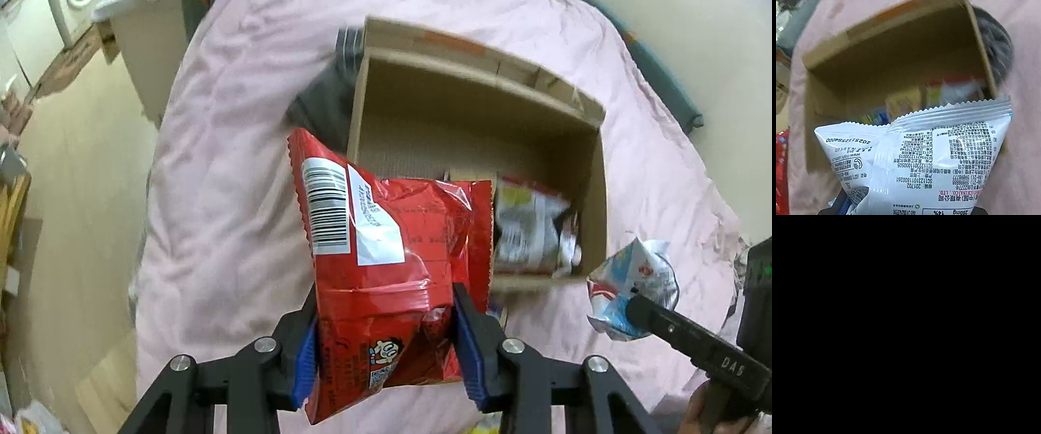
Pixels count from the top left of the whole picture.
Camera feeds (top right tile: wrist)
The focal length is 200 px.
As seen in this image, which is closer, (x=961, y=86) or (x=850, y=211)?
(x=850, y=211)

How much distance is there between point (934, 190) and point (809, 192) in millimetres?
377

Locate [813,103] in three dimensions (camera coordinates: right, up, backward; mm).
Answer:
(-160, 11, -313)

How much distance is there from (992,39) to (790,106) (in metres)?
0.51

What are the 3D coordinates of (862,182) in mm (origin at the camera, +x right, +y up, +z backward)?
(-21, -33, -83)

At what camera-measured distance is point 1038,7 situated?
31.9 centimetres

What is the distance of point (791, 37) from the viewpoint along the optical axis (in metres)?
0.54

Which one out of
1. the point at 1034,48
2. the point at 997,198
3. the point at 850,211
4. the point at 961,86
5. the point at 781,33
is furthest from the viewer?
the point at 781,33

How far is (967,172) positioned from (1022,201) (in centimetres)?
17.4

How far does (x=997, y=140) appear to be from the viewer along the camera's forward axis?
0.265ft

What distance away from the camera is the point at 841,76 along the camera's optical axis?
361 millimetres

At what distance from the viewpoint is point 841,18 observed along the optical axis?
2.087 feet

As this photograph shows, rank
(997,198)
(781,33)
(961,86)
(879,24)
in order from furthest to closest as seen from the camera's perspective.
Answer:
(781,33) → (879,24) → (961,86) → (997,198)

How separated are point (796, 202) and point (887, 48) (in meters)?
0.36

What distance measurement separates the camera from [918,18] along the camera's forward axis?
9.35 inches

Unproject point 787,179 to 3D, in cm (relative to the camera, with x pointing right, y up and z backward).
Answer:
(-13.3, -7.4, -17.9)

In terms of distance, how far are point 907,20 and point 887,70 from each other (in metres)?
0.13

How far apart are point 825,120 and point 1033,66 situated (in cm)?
36.0

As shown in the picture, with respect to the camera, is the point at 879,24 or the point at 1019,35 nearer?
the point at 1019,35

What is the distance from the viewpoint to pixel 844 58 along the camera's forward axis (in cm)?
30.4

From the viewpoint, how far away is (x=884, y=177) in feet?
0.26

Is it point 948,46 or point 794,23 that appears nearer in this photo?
point 948,46

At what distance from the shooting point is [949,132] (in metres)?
0.09
